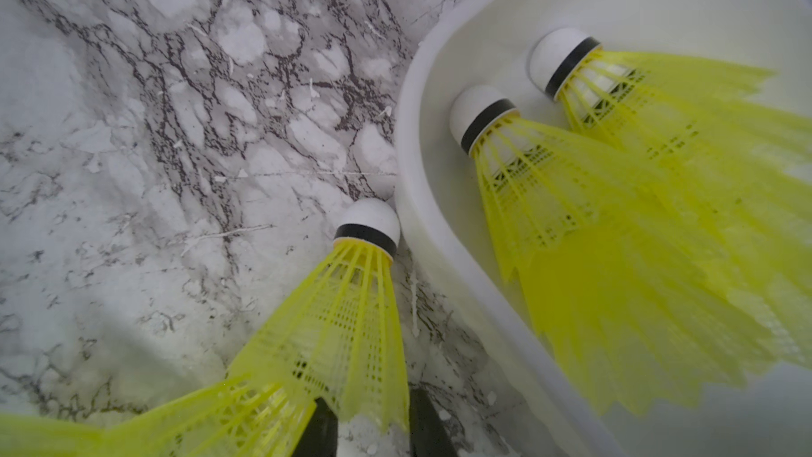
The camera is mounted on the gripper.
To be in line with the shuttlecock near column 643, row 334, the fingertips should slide 3.5in to the right.
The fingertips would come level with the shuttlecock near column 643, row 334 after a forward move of 0.5in.
